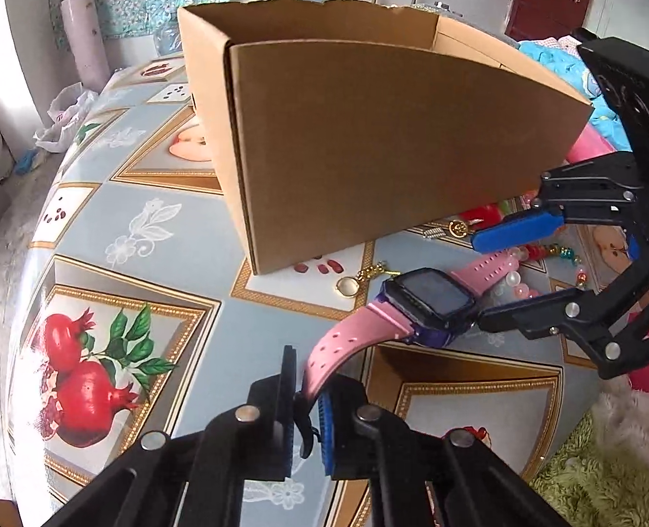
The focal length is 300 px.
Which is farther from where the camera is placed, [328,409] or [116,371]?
[116,371]

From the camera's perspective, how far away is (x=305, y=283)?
15.3cm

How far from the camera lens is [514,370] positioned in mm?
135

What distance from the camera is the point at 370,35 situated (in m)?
0.297

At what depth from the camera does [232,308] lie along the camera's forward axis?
141mm

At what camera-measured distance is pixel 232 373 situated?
122 millimetres

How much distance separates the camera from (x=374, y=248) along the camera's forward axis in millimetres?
171

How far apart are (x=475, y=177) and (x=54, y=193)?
0.328 metres

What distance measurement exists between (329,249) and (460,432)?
0.375ft

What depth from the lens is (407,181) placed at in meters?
0.139

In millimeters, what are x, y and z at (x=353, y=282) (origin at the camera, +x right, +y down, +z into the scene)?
(15, 10, 156)

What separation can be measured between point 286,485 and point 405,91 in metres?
0.158

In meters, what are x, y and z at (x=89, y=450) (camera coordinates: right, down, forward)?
(-0.108, 0.086, 0.087)

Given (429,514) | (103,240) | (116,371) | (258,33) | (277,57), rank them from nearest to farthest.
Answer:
(429,514) → (277,57) → (116,371) → (103,240) → (258,33)

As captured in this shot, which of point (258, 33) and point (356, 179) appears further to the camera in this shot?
point (258, 33)

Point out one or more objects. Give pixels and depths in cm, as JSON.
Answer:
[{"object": "gold pendant", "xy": [350, 284], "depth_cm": 15.6}, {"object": "pink-strapped smartwatch", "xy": [427, 297], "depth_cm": 12.6}, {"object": "open cardboard box", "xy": [375, 135], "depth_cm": 10.7}, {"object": "table", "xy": [144, 228], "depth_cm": 16.3}]

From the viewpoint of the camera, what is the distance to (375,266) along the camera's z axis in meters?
0.163

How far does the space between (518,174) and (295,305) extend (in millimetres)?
186
